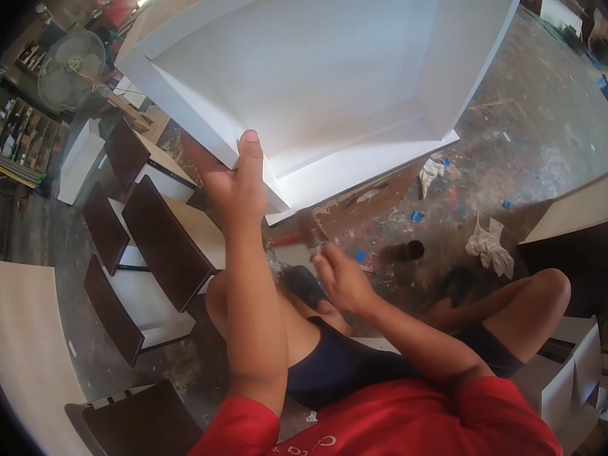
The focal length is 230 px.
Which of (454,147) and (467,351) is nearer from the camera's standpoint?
(467,351)

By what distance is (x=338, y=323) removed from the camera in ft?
2.179

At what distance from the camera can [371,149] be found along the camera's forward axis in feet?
1.320

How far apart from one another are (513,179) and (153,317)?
66.13 inches

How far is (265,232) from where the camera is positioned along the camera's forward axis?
0.899 metres

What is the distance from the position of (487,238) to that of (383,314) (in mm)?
716

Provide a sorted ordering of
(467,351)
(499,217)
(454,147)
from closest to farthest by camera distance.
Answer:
(467,351) < (499,217) < (454,147)

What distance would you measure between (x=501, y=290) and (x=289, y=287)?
2.421ft

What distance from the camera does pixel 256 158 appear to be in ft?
0.703

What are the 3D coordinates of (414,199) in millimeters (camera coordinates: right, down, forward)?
(427, -108, 830)

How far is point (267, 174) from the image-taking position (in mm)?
420

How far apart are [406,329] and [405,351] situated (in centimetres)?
4.4

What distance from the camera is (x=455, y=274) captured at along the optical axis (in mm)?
726

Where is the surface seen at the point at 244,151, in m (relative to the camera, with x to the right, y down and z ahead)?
(-0.058, -0.073, 0.212)

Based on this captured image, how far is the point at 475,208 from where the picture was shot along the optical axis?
0.768 m

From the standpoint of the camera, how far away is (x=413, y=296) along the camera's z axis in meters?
0.743

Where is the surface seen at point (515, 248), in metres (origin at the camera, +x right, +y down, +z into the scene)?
(0.909, 0.100, 0.701)

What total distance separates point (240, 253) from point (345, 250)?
24.80 inches

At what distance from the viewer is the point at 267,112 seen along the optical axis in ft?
1.347

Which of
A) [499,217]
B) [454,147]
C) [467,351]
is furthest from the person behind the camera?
[454,147]

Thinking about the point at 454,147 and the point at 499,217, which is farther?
the point at 454,147

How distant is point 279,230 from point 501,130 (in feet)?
3.990
